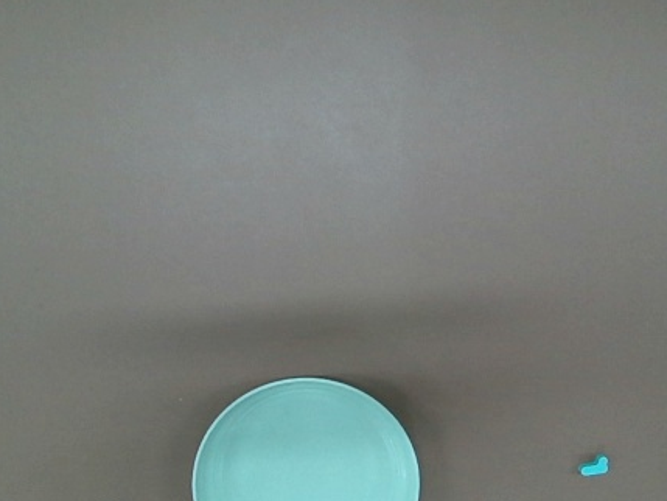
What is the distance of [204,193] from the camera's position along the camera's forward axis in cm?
51.7

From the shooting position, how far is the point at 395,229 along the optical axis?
521mm

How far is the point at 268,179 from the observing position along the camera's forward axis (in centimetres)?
51.7

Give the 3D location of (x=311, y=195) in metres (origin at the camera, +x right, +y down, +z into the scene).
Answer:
(-0.018, -0.046, 0.518)

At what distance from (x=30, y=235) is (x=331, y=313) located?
26.6 centimetres

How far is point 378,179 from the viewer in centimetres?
51.7

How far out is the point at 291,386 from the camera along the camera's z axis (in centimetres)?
52.6

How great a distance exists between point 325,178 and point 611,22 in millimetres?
272

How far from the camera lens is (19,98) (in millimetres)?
510

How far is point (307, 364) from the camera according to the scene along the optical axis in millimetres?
530

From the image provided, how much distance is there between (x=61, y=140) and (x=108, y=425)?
0.250 meters

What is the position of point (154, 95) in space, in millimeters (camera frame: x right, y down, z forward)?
(-148, -127, 510)

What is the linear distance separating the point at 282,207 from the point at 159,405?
20.7 cm

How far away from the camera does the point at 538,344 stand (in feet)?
1.739

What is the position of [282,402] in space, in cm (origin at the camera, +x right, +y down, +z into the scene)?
(-4.5, 13.5, 52.9)

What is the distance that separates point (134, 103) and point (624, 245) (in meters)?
0.436

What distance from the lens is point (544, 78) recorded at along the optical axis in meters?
0.511

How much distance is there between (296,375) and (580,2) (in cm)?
39.7
